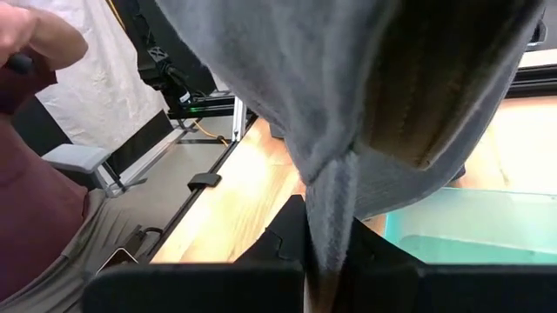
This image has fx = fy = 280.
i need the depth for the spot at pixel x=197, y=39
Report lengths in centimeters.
7.2 cm.
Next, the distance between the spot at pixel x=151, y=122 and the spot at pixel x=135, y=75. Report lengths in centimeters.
38.2 cm.
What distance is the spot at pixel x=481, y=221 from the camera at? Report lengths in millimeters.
302 mm.
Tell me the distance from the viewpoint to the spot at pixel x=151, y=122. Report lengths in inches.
90.9 in.
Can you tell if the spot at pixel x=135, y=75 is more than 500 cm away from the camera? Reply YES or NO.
NO.
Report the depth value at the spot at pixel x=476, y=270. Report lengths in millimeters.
34 mm.
